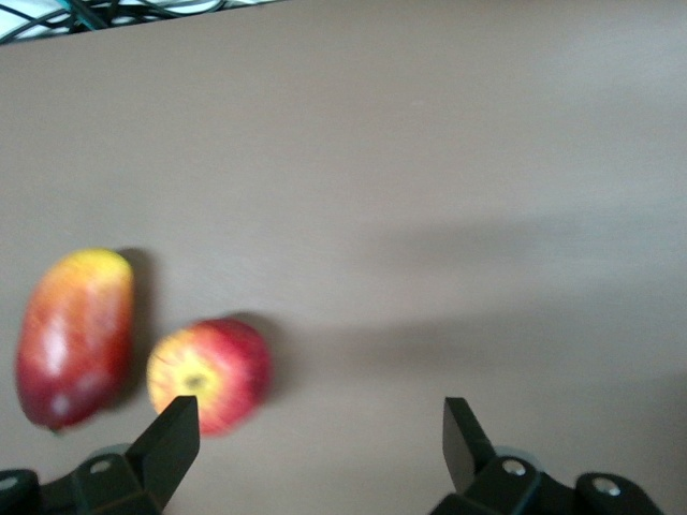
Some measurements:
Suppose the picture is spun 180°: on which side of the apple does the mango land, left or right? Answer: right
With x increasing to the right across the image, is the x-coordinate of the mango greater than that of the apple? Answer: no
